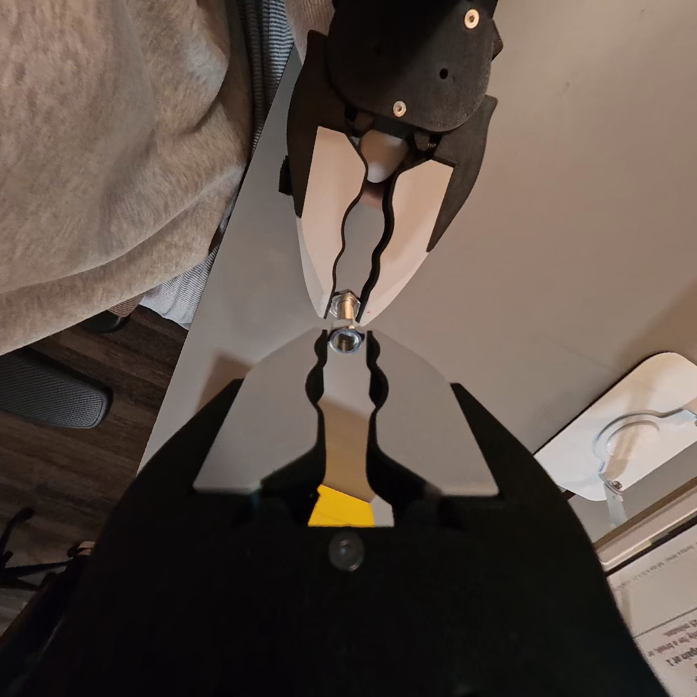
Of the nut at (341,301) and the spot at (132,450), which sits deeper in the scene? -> The spot at (132,450).
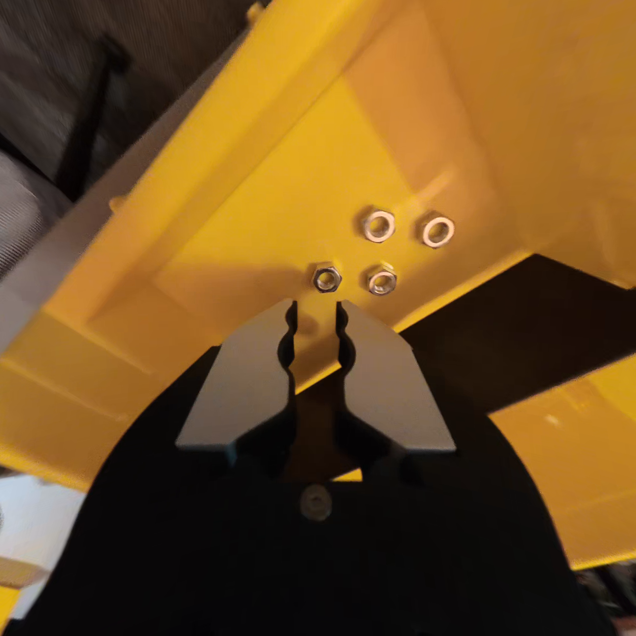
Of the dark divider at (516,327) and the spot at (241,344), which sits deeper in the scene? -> The dark divider at (516,327).
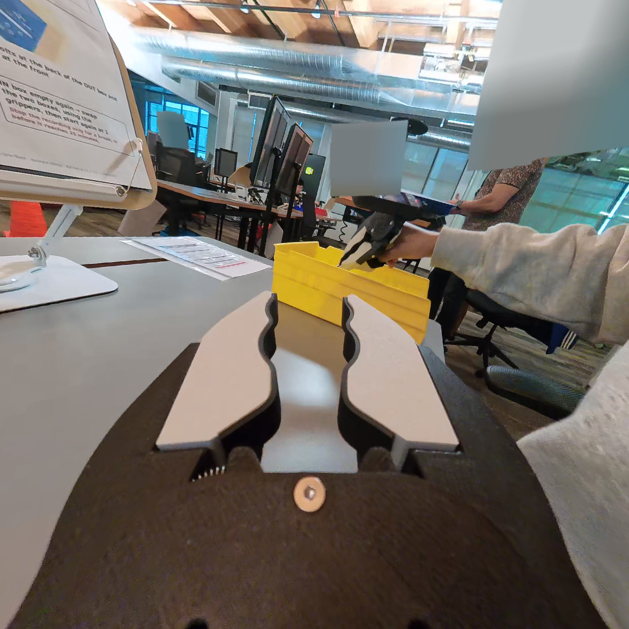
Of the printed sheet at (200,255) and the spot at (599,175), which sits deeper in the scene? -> The spot at (599,175).
